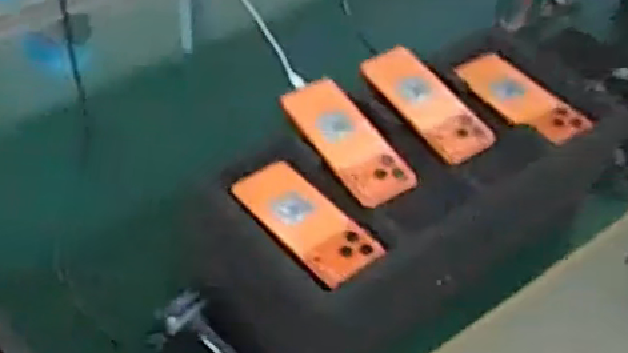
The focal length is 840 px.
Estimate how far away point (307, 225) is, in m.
0.86
